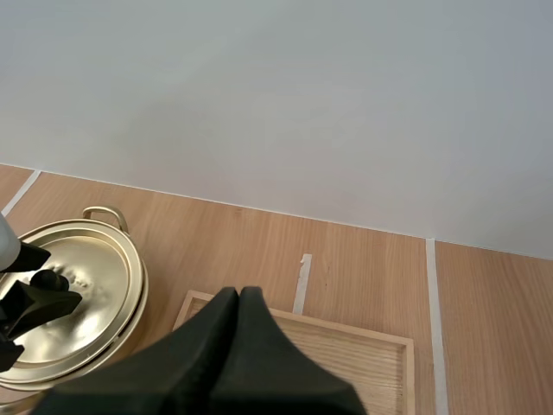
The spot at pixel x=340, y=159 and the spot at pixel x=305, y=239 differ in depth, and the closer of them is the spot at pixel x=340, y=159.
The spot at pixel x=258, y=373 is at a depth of 5.9cm.
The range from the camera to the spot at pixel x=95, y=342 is 31.4cm.
